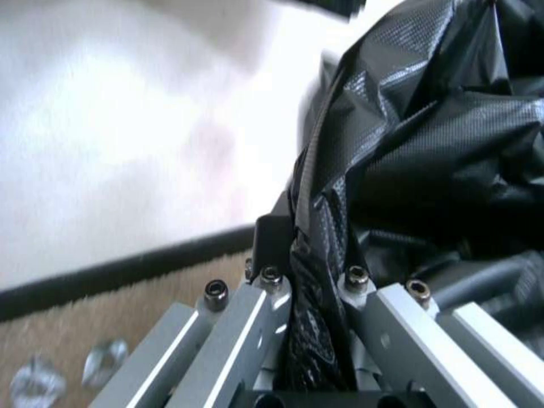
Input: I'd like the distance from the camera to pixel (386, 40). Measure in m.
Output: 0.124
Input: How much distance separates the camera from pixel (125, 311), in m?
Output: 0.432
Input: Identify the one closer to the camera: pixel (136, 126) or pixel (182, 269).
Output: pixel (136, 126)
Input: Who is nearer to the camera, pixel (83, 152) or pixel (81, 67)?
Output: pixel (81, 67)
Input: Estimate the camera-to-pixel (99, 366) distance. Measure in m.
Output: 0.383
